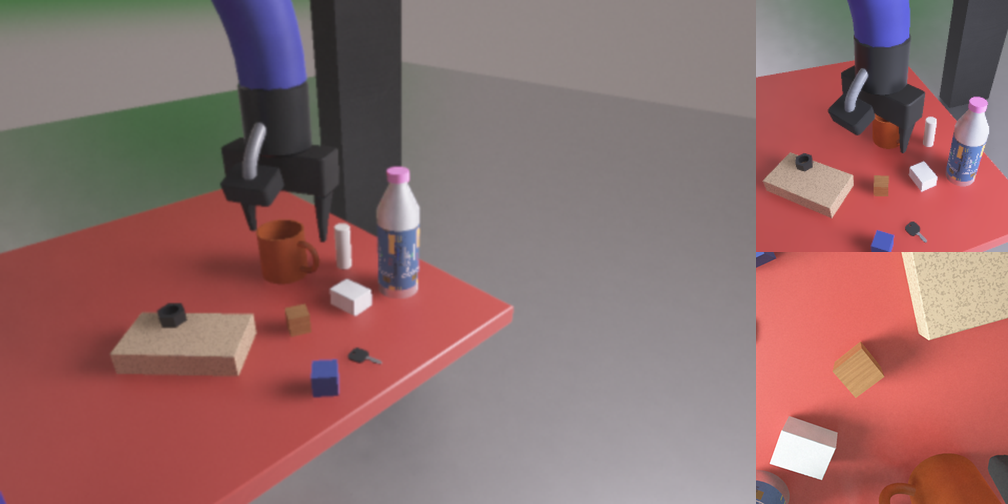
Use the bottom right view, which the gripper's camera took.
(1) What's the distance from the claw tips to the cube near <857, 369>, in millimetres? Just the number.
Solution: 120
